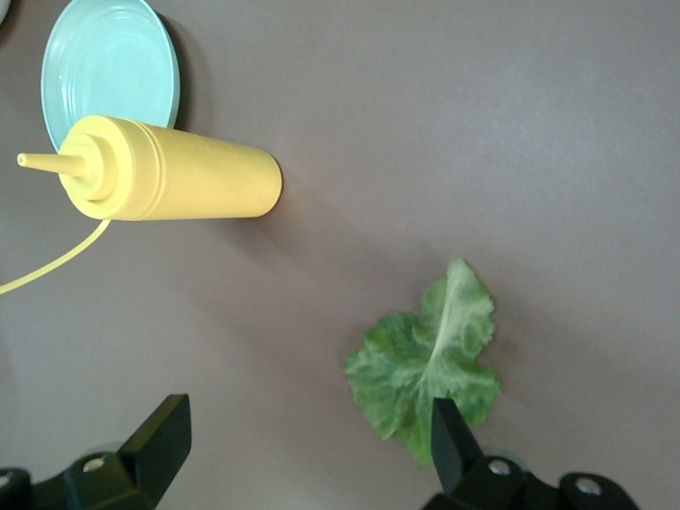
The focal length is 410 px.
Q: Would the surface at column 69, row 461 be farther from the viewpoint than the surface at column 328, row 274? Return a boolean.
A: true
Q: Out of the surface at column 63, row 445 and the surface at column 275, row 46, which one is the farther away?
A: surface at column 63, row 445
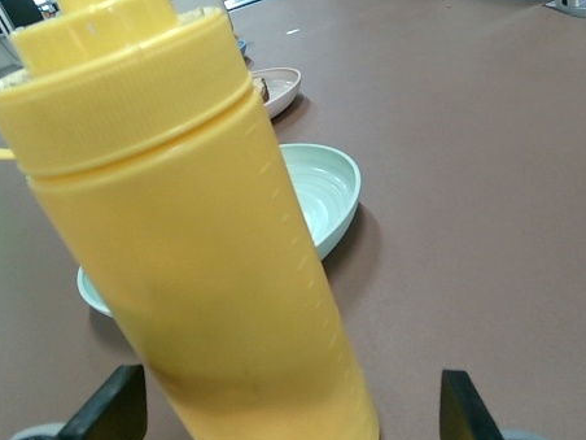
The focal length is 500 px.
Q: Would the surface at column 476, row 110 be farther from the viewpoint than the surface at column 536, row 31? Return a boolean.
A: false
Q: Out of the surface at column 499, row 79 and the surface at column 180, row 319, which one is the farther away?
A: surface at column 499, row 79
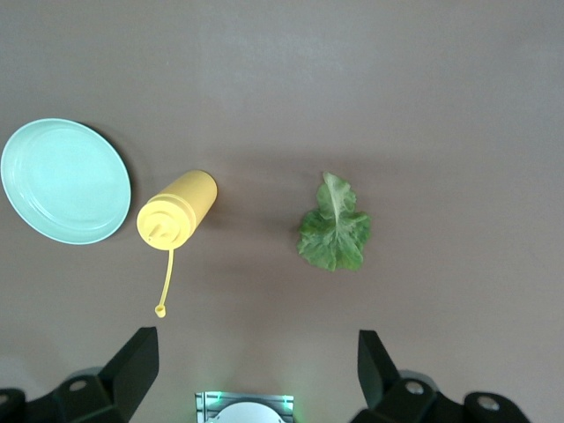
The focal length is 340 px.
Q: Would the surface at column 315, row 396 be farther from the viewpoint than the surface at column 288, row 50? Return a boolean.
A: true
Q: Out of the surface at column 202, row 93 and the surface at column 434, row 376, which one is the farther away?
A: surface at column 434, row 376
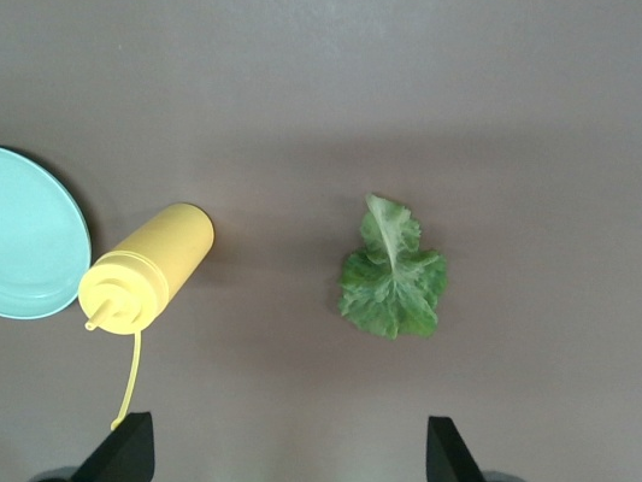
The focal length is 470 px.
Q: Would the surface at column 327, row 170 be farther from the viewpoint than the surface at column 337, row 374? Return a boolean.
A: false
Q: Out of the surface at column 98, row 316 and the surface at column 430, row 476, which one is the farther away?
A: surface at column 98, row 316
